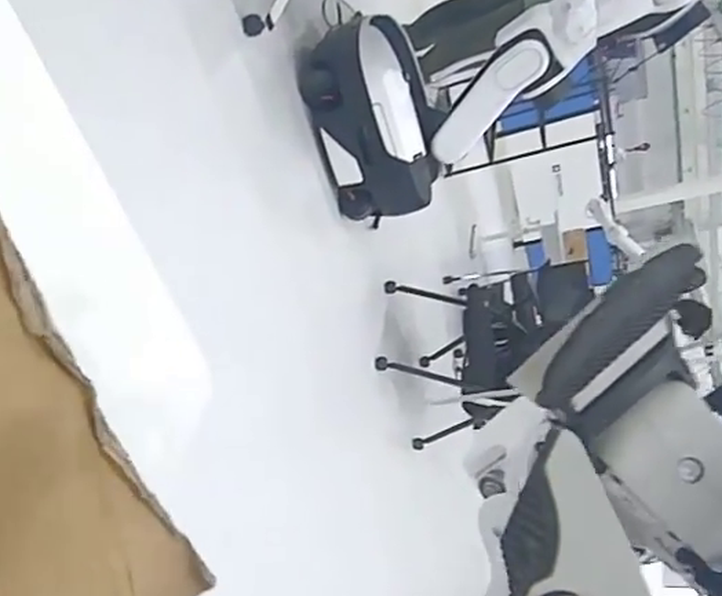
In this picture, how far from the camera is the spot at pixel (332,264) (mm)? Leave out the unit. 2606
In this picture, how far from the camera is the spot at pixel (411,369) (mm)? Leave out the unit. 3156
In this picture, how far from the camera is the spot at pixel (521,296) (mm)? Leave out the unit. 3611
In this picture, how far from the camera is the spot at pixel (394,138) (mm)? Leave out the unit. 2576
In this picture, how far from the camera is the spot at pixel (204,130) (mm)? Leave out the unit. 1868
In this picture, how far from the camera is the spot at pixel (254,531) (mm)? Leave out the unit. 1730
